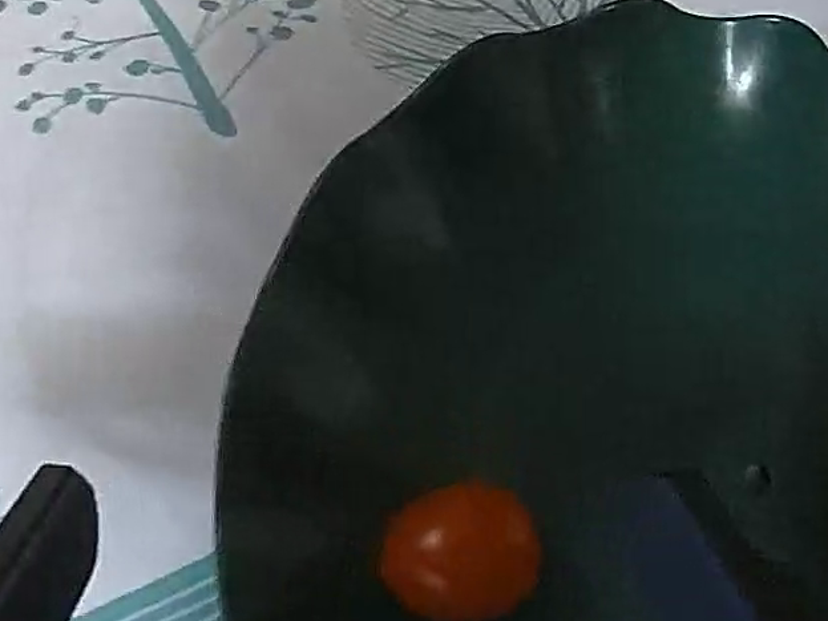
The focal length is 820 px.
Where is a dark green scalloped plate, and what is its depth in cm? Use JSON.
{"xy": [678, 278], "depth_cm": 18.6}
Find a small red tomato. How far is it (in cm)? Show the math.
Location: (464, 548)
Edge pixels: (380, 553), (540, 553)
Apparent size = 540 - 380 = 160 px
Actual size ≈ 3.0 cm
Depth = focal length · actual size / apparent size = 820 · 3.0 / 160 = 15.4 cm
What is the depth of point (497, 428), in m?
0.172
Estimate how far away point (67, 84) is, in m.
0.200
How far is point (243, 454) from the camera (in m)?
0.146
